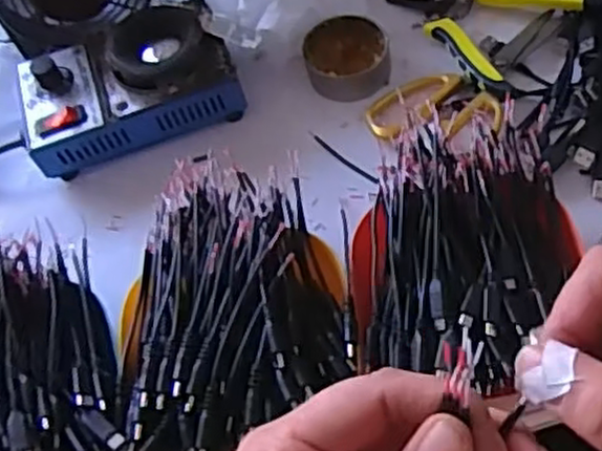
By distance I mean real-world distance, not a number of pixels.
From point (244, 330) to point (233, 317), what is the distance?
0.012 meters

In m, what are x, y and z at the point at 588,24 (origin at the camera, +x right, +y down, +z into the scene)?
(0.211, -0.147, 0.529)

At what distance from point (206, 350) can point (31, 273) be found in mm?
132

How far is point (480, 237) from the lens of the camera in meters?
0.430

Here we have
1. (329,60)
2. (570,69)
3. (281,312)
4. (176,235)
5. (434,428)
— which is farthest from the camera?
(329,60)

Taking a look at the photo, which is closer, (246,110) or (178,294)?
(178,294)

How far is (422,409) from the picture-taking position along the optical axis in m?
0.224

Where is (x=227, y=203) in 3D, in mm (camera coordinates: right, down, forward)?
(-43, -14, 475)

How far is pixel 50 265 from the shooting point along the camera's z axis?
0.495m

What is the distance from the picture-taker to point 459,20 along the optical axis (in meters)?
0.575

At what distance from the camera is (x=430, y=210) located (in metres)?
0.442

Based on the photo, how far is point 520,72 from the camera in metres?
0.549

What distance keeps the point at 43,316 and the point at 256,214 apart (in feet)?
0.440

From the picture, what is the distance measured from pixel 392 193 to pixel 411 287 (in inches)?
2.53

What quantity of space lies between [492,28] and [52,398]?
39.4 cm

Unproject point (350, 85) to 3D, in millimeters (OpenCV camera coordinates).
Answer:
(39, -105, 567)

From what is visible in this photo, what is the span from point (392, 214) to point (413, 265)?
0.038 m

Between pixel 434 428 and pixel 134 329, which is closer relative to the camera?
pixel 434 428

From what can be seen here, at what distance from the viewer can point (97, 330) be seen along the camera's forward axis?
46.4 centimetres

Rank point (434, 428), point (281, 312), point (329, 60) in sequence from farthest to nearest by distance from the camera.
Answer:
point (329, 60) > point (281, 312) > point (434, 428)

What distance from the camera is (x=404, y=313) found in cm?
42.4

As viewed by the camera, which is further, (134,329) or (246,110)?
(246,110)

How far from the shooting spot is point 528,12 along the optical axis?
570 millimetres
